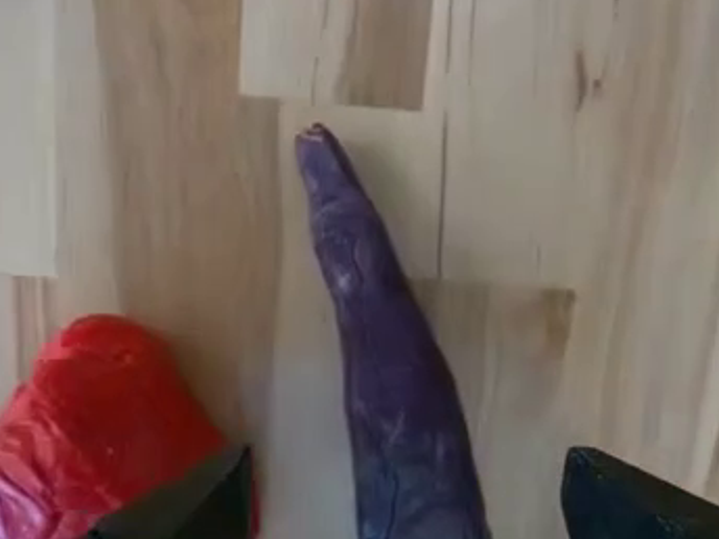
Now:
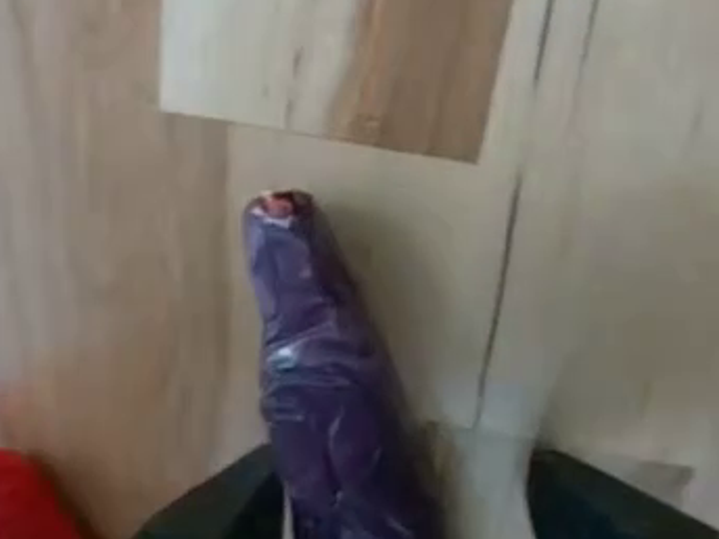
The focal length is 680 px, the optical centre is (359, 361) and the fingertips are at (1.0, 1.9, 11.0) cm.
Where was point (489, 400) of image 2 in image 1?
[444, 262]
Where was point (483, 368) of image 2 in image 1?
[439, 242]
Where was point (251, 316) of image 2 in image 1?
[299, 211]
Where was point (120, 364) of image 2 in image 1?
[212, 259]
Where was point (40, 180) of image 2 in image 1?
[166, 147]
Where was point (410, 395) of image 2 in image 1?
[399, 258]
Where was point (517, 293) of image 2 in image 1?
[453, 189]
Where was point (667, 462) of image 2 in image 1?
[558, 288]
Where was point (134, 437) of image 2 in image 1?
[221, 309]
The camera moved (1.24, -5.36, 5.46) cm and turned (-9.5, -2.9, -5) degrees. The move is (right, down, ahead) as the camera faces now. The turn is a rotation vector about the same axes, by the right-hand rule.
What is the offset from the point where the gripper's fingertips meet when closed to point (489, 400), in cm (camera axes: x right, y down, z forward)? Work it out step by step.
In image 1: (444, 262)
Lens distortion: small
With the camera's turn undone = (444, 262) rotated by (9.5, 2.9, 5) degrees = (497, 152)
Parallax in y = 152 - 400 = -248 px
Pixels from centre = 152 - 361 = -209 px
Depth = (focal length * move down - pixels from centre * move ahead) / parallax = (680 * (-5.36) - (-209) * 5.46) / (-248) = (-3644.8 - (-1141.14)) / (-248) = -2503.66 / (-248) = 10.1 cm
Right of the camera = (x - centre x) * depth / focal length = (489 - 359) * 10.1 / 680 = 1.9 cm
Down from the camera = (y - centre y) * depth / focal length = (400 - 361) * 10.1 / 680 = 0.6 cm
From the fingertips = (right, down, depth) - fingertips = (1.9, 0.6, 10.1) - (1.0, 1.9, 11.0) = (0.9, -1.3, -0.9) cm
Between the fingers? maybe
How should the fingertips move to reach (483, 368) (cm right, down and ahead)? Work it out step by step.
In image 1: (439, 242)
Lens distortion: small
With the camera's turn undone = (439, 242) rotated by (9.5, 2.9, 5) degrees = (494, 129)
Parallax in y = 129 - 368 = -239 px
Pixels from centre = 129 - 361 = -232 px
Depth = (focal length * move down - pixels from centre * move ahead) / parallax = (680 * (-5.36) - (-232) * 5.46) / (-239) = (-3644.8 - (-1266.72)) / (-239) = -2378.08 / (-239) = 10.0 cm
Right of the camera = (x - centre x) * depth / focal length = (483 - 359) * 10.0 / 680 = 1.8 cm
Down from the camera = (y - centre y) * depth / focal length = (368 - 361) * 10.0 / 680 = 0.1 cm
From the fingertips = (right, down, depth) - fingertips = (1.8, 0.1, 10.0) - (1.0, 1.9, 11.0) = (0.8, -1.8, -1.0) cm
Between the fingers? no
